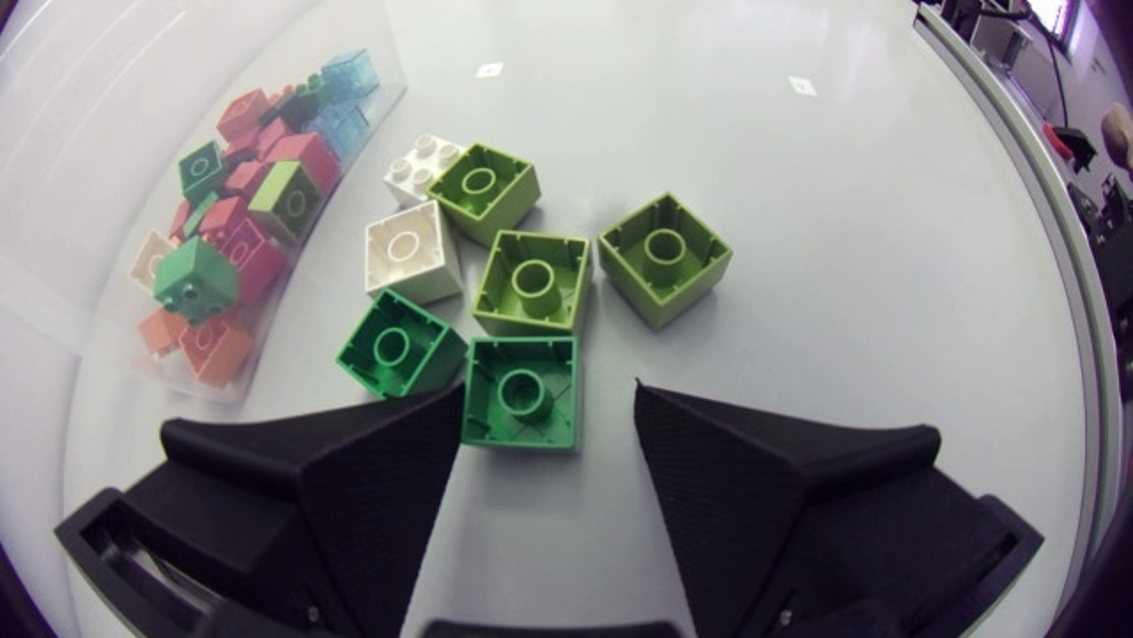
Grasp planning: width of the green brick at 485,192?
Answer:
35 millimeters.
